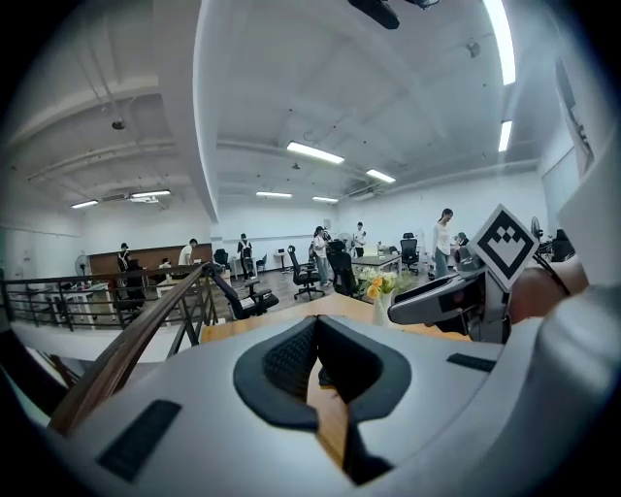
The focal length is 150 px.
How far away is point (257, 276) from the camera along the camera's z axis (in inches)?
215.10

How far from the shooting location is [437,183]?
12.654 feet

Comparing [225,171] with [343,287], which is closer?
[343,287]

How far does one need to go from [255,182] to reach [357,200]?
4.52 m

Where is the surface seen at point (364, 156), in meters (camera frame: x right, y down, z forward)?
(1.617, -2.717, 3.910)

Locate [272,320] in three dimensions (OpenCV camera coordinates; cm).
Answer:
(-23.1, 44.6, 80.0)

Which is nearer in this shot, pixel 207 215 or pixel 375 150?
pixel 375 150

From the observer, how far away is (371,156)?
12.838 ft

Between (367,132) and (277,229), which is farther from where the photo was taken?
(277,229)

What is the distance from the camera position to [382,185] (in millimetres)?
5109

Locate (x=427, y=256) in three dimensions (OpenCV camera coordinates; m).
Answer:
(3.855, 0.358, 4.109)

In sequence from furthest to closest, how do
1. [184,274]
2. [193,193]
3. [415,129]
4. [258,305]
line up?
1. [193,193]
2. [415,129]
3. [184,274]
4. [258,305]

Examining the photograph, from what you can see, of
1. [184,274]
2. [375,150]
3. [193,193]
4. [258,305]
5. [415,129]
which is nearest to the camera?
[258,305]

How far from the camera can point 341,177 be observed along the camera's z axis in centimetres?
515.8

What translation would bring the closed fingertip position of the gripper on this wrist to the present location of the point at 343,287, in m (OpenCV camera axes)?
(0.513, 0.612, 2.133)

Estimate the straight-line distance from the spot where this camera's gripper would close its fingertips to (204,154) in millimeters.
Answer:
2189

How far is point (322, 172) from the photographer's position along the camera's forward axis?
186.50 inches

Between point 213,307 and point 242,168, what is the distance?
3.87 meters

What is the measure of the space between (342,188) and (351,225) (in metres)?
1.81

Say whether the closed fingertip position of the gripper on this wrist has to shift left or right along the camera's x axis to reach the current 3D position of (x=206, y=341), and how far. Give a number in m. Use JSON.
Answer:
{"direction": "left", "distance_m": 0.522}

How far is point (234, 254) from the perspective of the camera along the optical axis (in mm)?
5318

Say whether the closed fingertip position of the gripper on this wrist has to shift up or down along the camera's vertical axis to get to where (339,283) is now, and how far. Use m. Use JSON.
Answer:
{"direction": "down", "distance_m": 0.567}

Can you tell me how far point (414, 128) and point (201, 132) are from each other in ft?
13.90

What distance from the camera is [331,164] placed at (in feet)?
13.62

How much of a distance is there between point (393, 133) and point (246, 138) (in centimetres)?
348.2

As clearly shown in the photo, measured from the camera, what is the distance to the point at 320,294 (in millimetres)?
3258

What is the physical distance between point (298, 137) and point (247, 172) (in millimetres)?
2071
